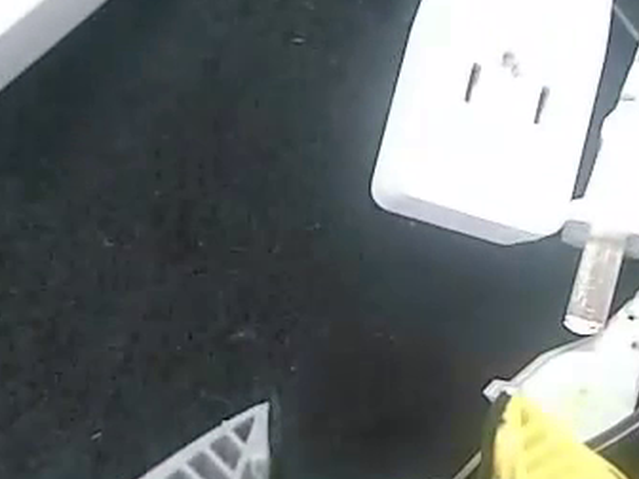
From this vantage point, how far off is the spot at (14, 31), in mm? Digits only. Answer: 137
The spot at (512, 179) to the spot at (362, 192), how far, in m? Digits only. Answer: 0.028
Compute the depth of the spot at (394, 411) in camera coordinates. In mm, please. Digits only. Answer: 151
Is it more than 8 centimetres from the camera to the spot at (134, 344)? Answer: yep
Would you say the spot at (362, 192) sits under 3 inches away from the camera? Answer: nope
